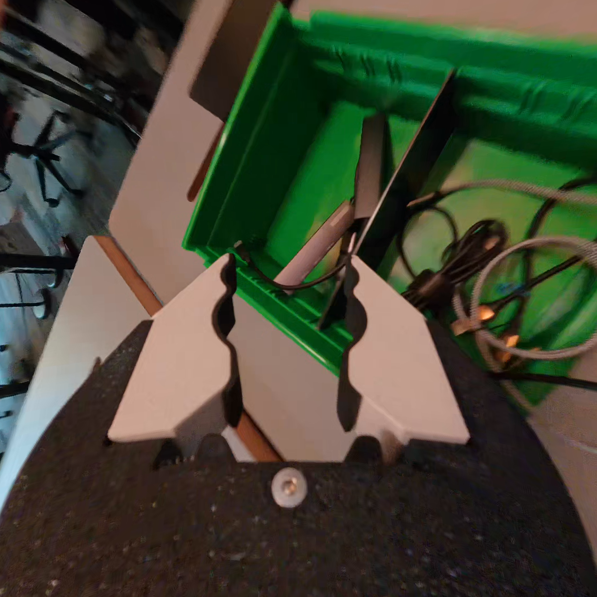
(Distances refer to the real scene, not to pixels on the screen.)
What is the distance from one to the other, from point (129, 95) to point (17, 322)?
2.369 metres

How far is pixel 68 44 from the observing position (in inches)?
78.88

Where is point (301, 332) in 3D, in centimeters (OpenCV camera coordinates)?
(0.2, 2.5, 22.5)

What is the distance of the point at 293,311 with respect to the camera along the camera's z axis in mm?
245

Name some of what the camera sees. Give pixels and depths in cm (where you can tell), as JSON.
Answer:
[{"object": "green bin", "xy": [275, 129], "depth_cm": 27.4}, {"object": "braided grey cable", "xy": [545, 297]}, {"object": "black divider", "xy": [399, 181], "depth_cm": 20.9}, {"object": "hub", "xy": [314, 252], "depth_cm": 26.3}]

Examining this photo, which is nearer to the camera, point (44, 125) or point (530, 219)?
point (530, 219)

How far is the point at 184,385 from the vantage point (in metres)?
0.072

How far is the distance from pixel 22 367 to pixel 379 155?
3535 mm

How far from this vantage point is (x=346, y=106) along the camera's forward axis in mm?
295

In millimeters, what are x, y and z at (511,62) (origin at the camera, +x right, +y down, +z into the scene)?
(119, -132, 160)

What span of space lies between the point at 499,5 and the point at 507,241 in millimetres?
194

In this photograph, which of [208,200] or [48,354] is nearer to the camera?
[208,200]

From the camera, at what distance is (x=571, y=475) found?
22.2cm

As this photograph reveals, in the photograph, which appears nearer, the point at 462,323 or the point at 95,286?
the point at 462,323

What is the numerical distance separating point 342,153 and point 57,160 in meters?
2.630

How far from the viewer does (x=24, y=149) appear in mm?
1787

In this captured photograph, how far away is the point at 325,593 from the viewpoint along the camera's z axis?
0.135ft

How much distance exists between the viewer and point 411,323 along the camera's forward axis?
9.4cm
